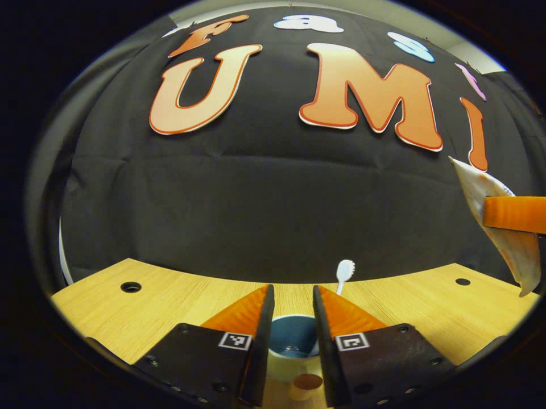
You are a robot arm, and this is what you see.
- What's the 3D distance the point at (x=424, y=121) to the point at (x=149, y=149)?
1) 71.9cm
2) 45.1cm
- 1)
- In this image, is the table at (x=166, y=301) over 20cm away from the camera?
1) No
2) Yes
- 2)
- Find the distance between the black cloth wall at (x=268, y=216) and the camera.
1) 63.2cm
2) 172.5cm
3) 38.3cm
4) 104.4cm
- 3)
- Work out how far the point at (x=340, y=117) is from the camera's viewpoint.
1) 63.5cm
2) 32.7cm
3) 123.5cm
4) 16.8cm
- 2)
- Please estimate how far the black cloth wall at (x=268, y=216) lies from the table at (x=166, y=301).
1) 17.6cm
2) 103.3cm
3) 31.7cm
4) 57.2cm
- 3)
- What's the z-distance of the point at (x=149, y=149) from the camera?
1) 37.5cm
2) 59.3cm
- 1)
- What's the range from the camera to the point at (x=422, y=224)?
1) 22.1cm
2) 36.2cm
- 2)
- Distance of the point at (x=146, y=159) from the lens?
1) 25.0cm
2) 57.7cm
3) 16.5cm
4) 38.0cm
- 4)
